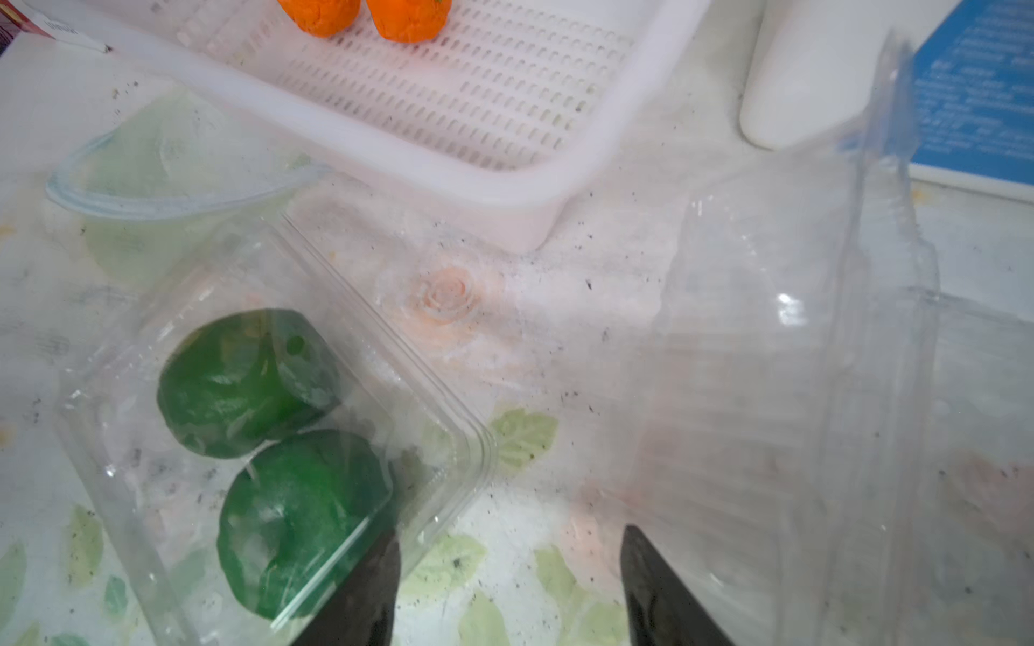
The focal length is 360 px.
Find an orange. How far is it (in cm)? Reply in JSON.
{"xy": [407, 21], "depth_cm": 26.1}
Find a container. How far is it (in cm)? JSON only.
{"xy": [163, 469], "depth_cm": 21.5}
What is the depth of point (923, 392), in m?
0.179
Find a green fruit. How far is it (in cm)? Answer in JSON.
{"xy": [249, 382], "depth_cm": 16.7}
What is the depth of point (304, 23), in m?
0.278
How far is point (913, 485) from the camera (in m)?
0.169
